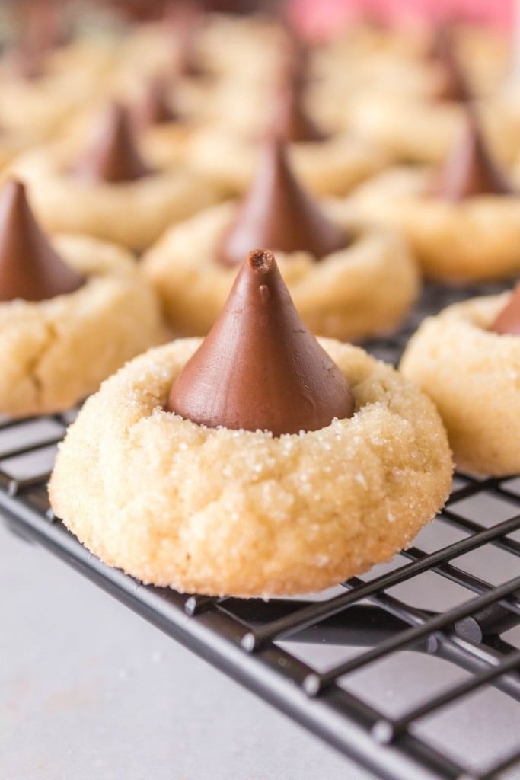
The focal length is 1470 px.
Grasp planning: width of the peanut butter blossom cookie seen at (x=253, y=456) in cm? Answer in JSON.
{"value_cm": 4.7}

